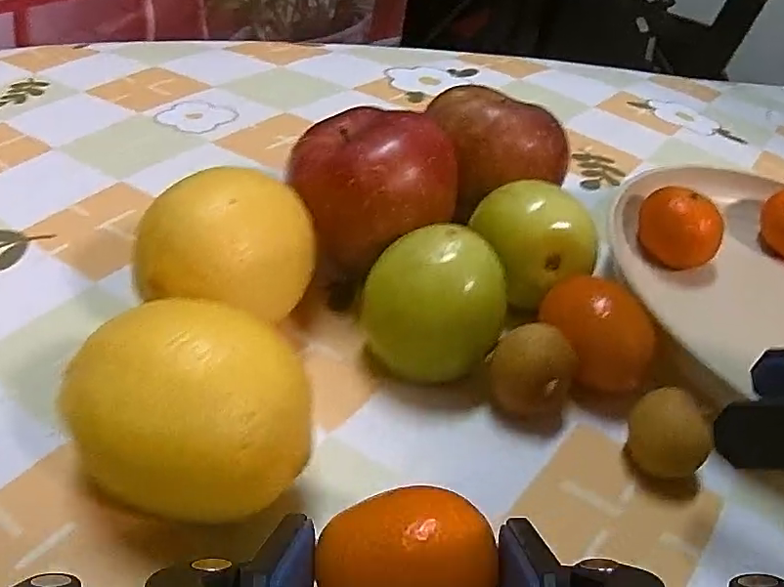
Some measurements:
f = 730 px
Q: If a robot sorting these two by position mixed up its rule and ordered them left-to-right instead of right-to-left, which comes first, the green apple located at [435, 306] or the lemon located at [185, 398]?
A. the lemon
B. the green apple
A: A.
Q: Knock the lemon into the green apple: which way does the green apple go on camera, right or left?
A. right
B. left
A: A.
